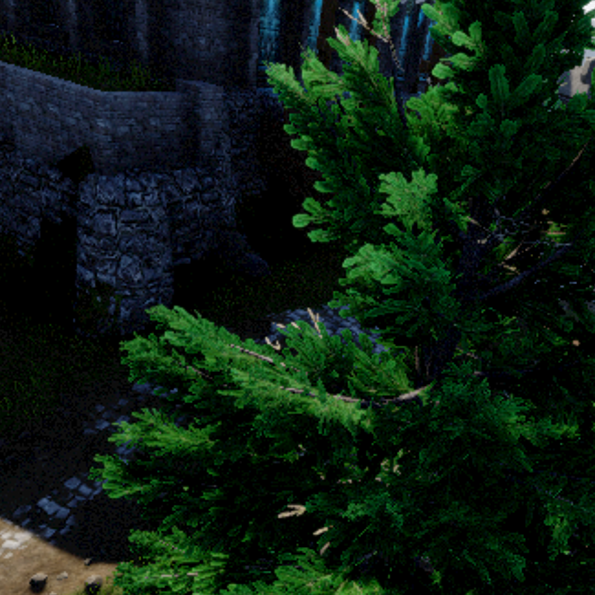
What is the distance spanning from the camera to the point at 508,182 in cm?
326

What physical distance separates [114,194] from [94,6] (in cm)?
824

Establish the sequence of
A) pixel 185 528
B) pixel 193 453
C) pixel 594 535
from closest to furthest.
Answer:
pixel 594 535, pixel 193 453, pixel 185 528

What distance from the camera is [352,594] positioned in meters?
3.43

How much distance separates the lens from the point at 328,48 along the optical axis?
2009 cm

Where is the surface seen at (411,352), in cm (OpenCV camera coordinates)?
(103, 51, 514)

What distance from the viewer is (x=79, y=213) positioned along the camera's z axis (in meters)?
17.7

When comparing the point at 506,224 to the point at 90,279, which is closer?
the point at 506,224

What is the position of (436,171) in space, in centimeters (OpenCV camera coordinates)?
(86, -73, 367)

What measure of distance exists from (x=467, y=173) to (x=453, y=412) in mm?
1214

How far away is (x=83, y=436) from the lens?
1450cm

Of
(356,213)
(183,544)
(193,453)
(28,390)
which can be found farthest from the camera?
(28,390)

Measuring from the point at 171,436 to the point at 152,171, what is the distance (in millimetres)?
15282

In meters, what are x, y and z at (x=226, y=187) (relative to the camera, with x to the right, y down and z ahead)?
(-2.14, -3.31, 20.73)

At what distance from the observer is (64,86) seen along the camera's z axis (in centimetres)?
1743

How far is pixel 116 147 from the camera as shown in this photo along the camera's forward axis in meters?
17.6

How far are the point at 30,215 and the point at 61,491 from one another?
30.6 ft

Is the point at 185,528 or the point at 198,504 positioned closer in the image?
the point at 198,504

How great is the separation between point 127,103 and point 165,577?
47.4ft

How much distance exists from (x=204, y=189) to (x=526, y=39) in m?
17.7

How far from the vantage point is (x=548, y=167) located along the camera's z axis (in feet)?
11.1

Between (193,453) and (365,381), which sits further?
(193,453)

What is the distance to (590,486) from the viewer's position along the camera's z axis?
276cm
